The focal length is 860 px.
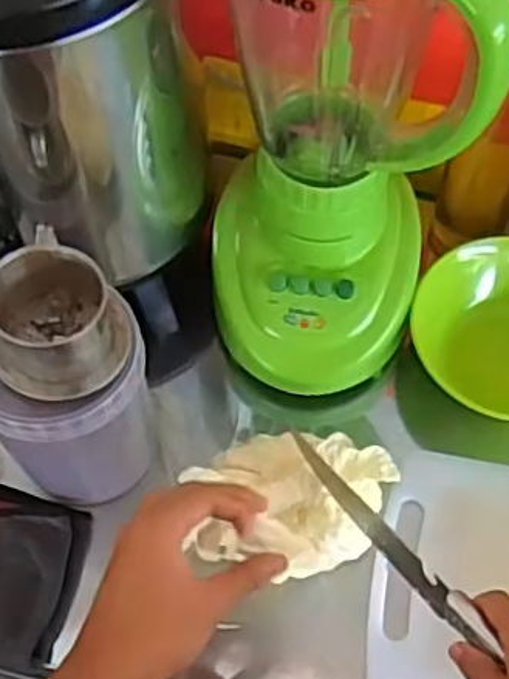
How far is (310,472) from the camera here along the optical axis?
61.5 centimetres

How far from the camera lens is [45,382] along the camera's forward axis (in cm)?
59.2

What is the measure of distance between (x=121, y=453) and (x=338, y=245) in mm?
236

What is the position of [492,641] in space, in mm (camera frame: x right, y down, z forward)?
(144, 182, 488)

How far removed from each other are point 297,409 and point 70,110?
0.299m

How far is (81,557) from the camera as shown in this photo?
0.657 meters

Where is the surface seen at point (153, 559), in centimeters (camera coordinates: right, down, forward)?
(-5.9, 12.9, 49.5)

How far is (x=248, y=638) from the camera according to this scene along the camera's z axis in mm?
762

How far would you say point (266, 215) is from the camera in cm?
70.5

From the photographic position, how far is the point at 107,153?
0.662 m

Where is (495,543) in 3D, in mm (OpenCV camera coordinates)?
(192, 162, 654)

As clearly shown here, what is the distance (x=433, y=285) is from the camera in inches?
28.00

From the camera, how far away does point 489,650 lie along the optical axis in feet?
1.594

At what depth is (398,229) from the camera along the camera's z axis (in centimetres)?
70.5

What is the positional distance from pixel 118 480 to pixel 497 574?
0.309 meters
